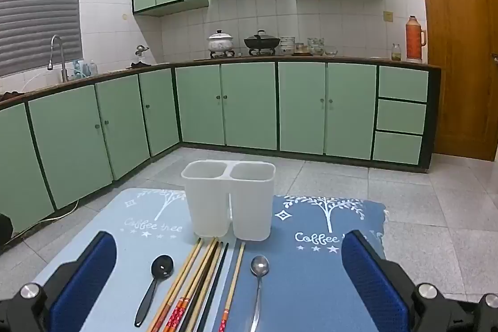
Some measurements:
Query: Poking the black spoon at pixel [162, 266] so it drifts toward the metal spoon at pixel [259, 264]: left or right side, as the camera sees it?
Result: left
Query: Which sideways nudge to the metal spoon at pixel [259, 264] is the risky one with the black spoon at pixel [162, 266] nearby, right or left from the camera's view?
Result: left
